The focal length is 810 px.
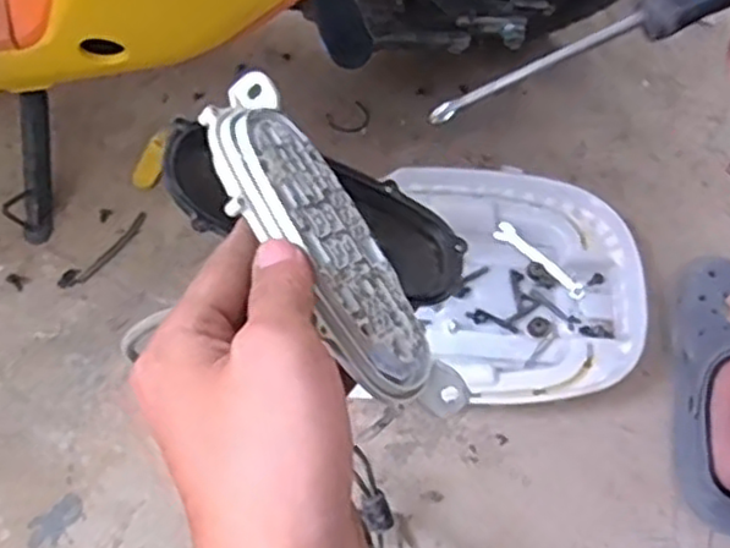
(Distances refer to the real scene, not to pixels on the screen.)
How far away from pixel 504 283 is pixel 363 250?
0.556 m

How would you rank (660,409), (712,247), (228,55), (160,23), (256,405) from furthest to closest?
(228,55) > (712,247) > (660,409) > (160,23) > (256,405)

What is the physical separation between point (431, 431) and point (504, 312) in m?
0.148

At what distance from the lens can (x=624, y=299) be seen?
82.6cm

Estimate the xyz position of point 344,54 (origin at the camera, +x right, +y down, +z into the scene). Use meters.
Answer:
(-0.013, -0.138, 0.510)

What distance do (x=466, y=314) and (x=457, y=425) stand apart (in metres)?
0.115

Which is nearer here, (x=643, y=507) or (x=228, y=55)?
(x=643, y=507)

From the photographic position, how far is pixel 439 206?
87.9cm

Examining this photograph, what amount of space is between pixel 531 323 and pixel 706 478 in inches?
8.41

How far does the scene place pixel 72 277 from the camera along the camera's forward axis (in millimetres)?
855

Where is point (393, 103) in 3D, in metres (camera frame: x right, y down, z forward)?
(0.034, -0.204, 0.971)

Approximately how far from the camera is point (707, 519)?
2.358 feet

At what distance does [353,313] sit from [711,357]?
559 mm

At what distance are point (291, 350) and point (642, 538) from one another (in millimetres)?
611

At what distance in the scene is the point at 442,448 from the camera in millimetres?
766

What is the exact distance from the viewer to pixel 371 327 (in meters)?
0.288

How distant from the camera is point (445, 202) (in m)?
0.879

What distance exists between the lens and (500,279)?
0.848 m

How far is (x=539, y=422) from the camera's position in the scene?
784 mm

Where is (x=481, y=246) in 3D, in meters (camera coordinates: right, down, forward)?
(0.124, -0.029, 0.864)

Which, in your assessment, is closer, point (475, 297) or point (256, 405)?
point (256, 405)

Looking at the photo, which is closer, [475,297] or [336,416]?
[336,416]

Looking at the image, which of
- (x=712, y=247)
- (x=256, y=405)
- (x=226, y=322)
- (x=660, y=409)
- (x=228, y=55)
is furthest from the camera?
(x=228, y=55)
